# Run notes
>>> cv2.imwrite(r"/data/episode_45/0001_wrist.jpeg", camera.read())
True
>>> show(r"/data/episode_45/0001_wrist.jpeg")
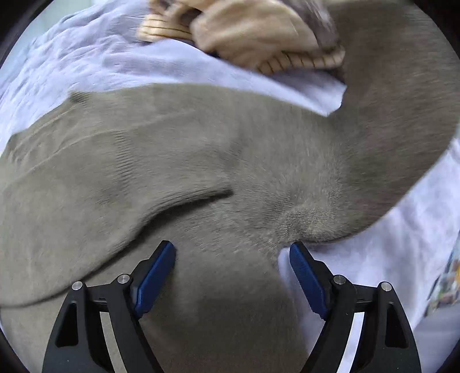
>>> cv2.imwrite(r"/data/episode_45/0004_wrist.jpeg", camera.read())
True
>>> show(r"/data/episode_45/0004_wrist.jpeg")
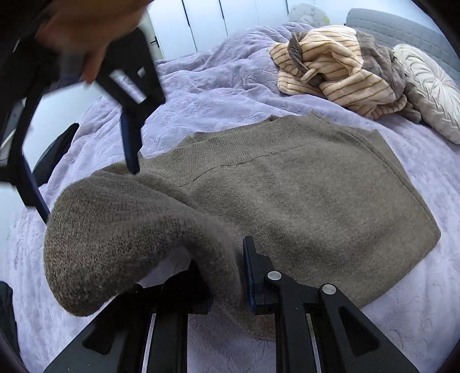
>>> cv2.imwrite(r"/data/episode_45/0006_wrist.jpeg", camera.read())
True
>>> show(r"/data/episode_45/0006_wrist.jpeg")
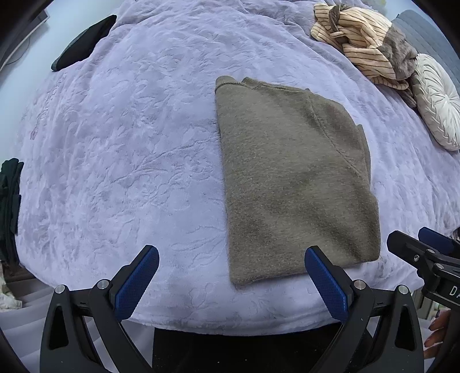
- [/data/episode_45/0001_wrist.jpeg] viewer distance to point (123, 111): 14.1 centimeters
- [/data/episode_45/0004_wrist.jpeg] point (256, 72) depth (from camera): 39.3 centimeters
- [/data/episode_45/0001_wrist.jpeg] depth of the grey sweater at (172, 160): 13.0 centimeters
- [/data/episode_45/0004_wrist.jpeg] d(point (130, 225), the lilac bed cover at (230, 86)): 51.2 centimeters
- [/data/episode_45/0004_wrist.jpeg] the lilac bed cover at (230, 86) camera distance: 45.4 centimeters
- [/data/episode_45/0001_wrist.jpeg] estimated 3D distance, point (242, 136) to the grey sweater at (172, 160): 6.1 centimeters
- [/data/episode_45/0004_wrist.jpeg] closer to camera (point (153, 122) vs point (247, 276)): point (247, 276)
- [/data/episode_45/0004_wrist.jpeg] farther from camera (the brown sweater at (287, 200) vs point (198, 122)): point (198, 122)
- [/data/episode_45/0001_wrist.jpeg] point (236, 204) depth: 12.9 centimeters
